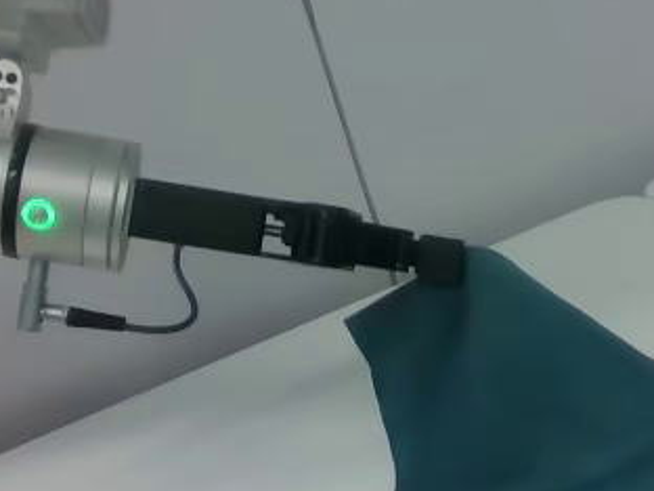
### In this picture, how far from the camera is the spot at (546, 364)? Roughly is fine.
0.55 metres, roughly.

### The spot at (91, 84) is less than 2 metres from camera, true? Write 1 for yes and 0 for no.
1

